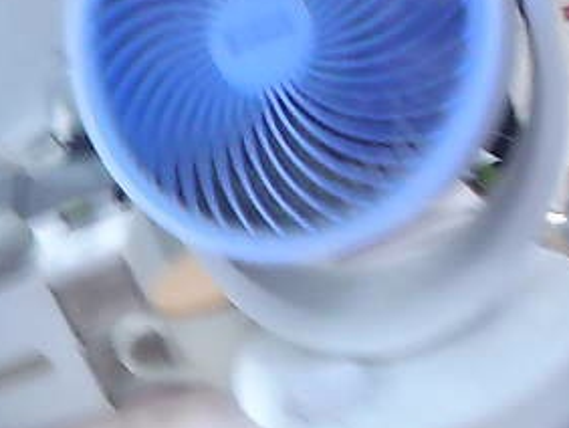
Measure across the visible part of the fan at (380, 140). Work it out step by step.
Physical span ≈ 21.7 cm
Opposite edges: (129, 191), (566, 104)
Span in pixels = √((566 - 129)² + (191 - 104)²) = 446 px
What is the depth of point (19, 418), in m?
0.699
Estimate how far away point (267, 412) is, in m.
0.509
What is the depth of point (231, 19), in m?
0.404
